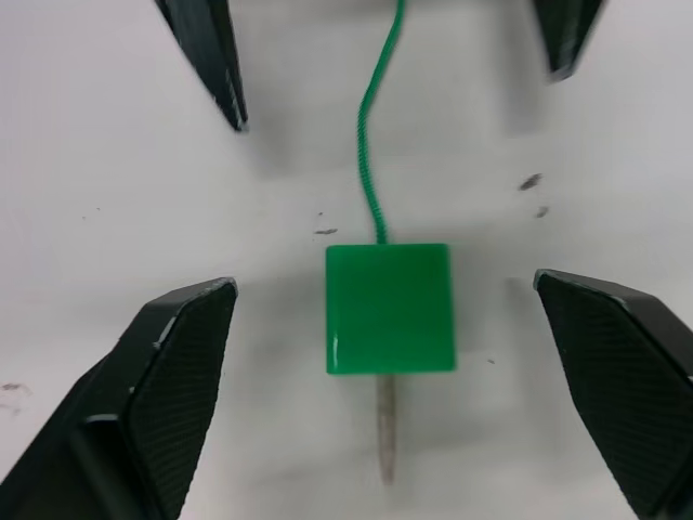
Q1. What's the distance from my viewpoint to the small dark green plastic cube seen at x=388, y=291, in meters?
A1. Around 0.095 m.

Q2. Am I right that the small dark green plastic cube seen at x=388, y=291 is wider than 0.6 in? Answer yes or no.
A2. Yes.

